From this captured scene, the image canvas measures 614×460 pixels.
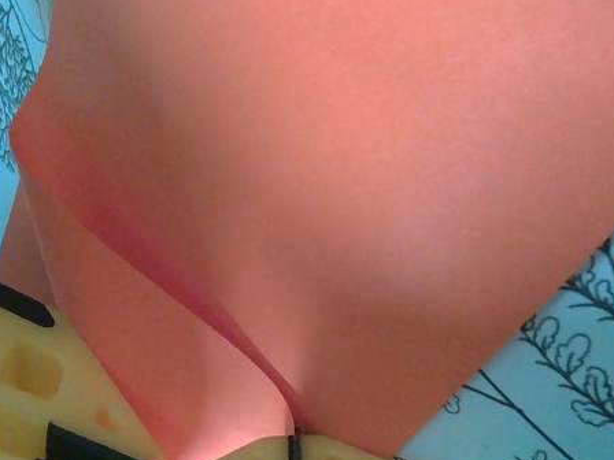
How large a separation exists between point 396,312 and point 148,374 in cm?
5.6

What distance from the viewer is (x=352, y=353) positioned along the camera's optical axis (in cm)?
8.0

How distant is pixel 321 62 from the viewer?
72 millimetres

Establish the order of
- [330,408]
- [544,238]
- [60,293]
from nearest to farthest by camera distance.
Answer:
[544,238] < [330,408] < [60,293]

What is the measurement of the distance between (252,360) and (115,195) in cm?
4.1

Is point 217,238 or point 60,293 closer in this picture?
point 217,238

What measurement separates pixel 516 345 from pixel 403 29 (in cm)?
4.1

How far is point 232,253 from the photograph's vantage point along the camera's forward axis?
89mm

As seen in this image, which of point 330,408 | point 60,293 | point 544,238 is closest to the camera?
point 544,238

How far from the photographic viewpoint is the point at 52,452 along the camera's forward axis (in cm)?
8.1

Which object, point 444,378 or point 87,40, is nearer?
point 444,378

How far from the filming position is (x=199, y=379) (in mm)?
101

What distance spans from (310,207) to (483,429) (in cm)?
3.9

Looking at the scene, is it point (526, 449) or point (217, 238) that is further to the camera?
point (217, 238)

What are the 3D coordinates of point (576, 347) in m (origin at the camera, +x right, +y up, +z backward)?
(0.031, -0.014, -0.062)

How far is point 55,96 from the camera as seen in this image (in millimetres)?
105

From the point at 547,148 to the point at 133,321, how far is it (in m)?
0.081

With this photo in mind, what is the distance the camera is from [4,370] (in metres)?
0.086

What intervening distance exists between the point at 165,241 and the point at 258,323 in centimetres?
2.4

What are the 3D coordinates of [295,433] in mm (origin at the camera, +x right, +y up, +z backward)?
(-2, -35, -89)

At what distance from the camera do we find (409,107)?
66 millimetres

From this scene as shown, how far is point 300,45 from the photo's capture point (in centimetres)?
7.3

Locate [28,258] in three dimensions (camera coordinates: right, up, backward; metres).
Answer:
(-0.068, -0.007, -0.128)
